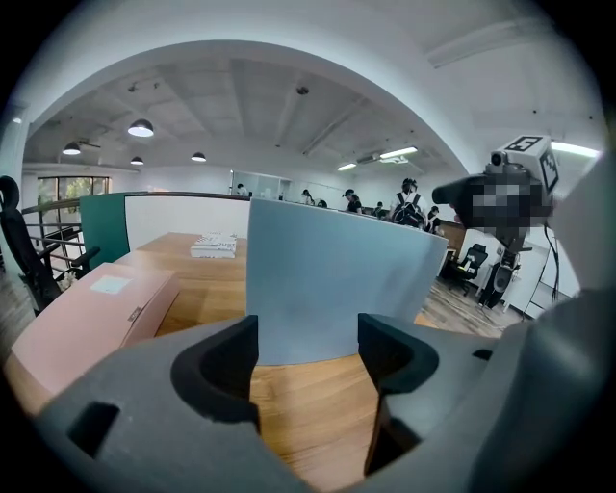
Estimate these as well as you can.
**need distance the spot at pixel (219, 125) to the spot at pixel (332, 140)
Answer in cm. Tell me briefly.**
Around 388.8 cm.

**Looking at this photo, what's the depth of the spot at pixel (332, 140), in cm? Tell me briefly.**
About 414.8 cm from the camera.

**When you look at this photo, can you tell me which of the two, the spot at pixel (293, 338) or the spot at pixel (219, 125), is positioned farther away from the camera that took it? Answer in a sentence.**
That's the spot at pixel (219, 125).

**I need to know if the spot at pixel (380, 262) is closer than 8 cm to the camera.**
no

